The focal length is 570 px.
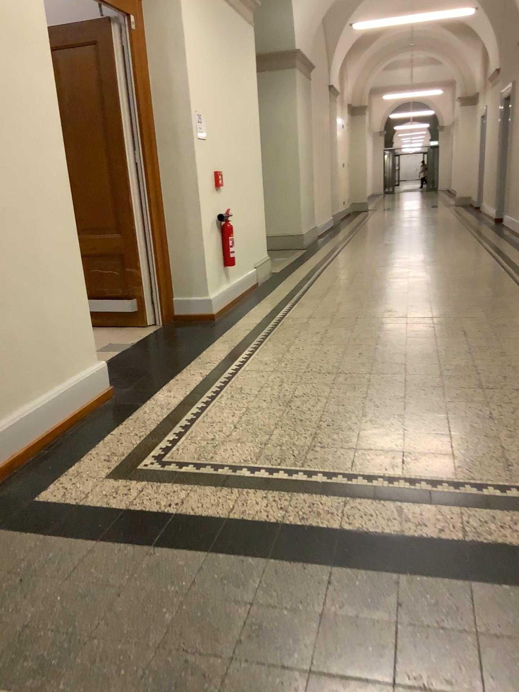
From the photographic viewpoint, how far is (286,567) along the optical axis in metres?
1.77

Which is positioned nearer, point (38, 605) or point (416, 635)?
point (416, 635)

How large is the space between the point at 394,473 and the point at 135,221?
10.6 ft

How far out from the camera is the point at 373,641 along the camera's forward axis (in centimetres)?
147

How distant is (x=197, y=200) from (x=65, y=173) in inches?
74.6

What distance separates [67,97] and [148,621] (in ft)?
13.9

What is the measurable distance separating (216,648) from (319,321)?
3.43 m

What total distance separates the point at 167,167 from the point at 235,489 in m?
3.26

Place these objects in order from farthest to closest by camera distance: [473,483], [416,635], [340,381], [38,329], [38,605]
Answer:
[340,381] > [38,329] > [473,483] > [38,605] > [416,635]

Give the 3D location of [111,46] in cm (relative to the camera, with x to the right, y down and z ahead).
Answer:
(-112, -222, 436)

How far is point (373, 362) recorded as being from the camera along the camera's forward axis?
11.9 feet

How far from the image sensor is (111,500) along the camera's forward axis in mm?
2215

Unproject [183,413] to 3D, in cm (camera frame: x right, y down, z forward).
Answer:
(-39, 40, 302)

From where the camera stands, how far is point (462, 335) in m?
4.04

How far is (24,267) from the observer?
264cm

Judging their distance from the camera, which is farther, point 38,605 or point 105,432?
point 105,432

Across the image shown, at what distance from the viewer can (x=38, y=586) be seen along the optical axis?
1.75m

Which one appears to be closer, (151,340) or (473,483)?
(473,483)

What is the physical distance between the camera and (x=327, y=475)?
2.30 metres

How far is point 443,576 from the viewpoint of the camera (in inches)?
66.6

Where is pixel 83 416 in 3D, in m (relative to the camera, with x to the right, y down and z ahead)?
(-0.93, 0.41, 3.05)

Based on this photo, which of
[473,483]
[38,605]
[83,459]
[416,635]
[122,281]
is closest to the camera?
[416,635]

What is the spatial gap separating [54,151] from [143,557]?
199 centimetres
